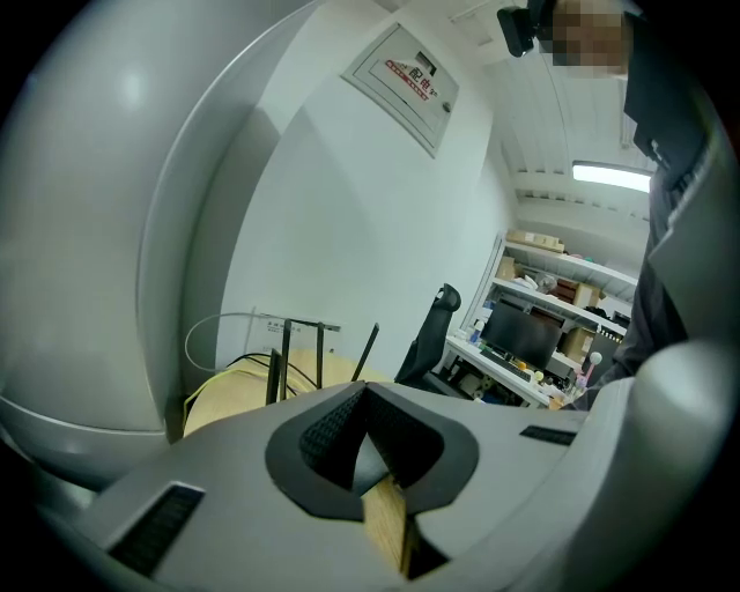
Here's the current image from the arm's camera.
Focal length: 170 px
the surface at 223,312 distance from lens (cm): 42.6
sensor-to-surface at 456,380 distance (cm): 163.0
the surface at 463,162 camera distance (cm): 72.4
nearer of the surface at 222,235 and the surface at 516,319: surface at 222,235
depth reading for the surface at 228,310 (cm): 43.2
